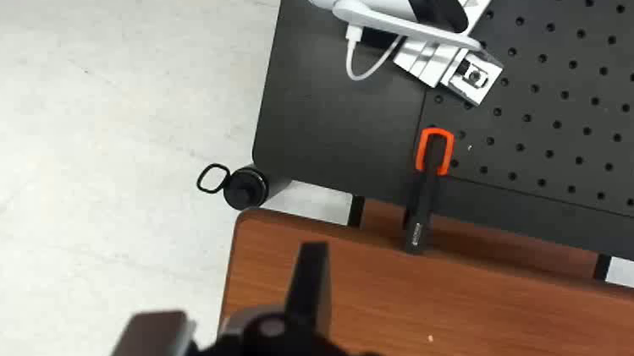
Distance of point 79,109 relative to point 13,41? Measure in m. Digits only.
0.190
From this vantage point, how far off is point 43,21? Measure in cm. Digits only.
136.5
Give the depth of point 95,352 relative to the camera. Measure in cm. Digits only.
146.0
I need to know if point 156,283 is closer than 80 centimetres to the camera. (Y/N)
N
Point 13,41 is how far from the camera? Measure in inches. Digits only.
54.5
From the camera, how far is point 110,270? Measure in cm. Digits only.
142.6
